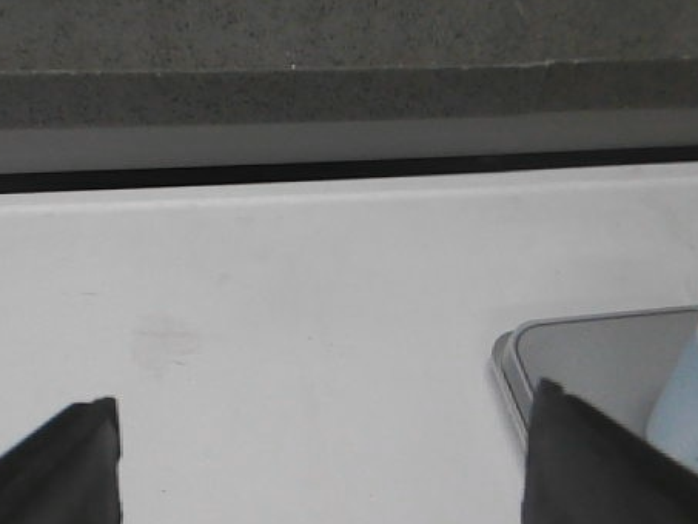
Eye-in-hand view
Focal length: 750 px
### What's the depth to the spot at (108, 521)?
roughly 0.104 metres

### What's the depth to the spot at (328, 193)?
roughly 0.531 metres

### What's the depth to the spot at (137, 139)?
roughly 0.483 metres

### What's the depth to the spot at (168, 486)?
roughly 0.378 metres

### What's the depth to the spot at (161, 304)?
roughly 0.451 metres

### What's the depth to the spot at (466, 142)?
roughly 0.547 metres

